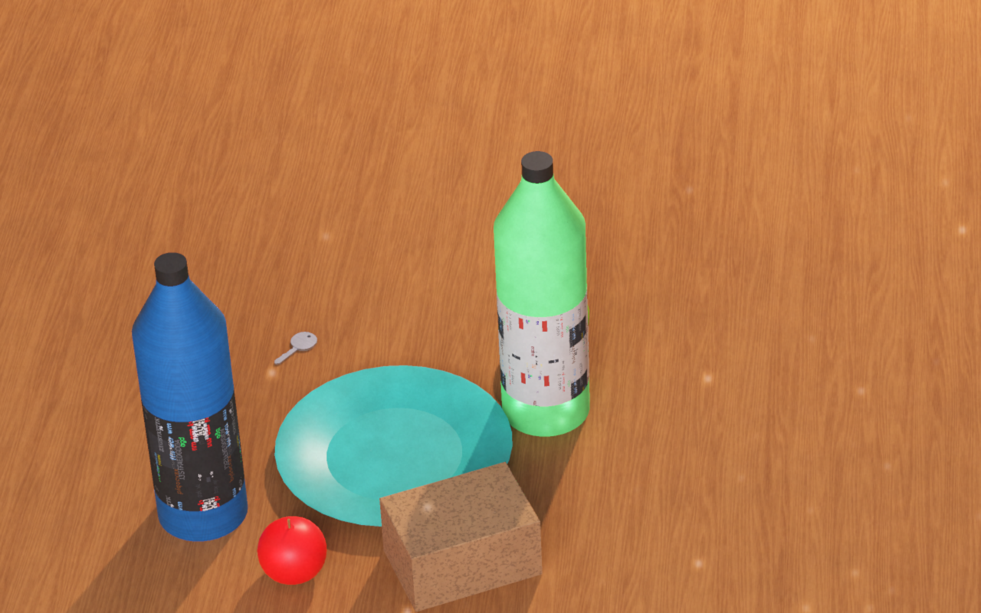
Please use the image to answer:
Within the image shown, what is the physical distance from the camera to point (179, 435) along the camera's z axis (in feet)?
9.941

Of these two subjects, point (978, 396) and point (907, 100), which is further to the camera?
point (907, 100)

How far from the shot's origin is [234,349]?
3334mm

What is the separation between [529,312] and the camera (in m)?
3.113

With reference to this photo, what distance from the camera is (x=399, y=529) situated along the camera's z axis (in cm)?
301.9

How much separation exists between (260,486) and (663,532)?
0.399m

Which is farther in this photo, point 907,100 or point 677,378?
point 907,100

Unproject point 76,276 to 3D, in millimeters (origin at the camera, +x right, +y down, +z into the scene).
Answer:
(-439, -32, 3435)

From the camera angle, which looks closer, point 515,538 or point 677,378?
point 515,538

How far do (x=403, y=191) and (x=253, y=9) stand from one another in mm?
401

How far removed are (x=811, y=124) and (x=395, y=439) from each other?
0.675 metres

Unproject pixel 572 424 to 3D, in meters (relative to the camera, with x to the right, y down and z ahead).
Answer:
(0.082, 0.118, 3.216)

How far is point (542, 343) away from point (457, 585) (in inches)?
10.27

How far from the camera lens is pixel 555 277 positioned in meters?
3.086

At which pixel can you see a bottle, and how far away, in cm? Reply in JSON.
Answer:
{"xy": [189, 407], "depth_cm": 300.8}

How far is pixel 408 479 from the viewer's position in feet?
10.395

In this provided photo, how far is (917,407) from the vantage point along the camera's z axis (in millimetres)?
3227

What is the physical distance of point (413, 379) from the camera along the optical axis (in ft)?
10.717
